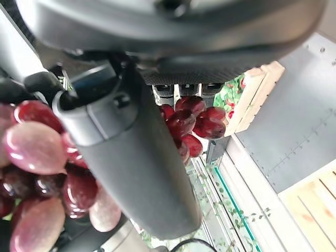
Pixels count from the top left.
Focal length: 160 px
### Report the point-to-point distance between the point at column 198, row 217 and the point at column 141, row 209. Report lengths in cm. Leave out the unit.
4

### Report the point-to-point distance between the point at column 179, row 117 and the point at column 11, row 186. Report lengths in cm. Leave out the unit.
10

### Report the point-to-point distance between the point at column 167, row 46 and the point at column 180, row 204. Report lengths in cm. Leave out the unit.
6

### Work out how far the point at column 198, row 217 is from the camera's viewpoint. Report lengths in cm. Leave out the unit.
8

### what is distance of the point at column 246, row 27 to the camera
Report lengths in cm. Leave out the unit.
4

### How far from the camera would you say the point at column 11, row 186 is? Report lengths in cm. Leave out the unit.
8

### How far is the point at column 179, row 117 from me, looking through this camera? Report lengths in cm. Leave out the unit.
10

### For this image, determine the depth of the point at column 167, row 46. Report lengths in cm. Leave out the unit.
5

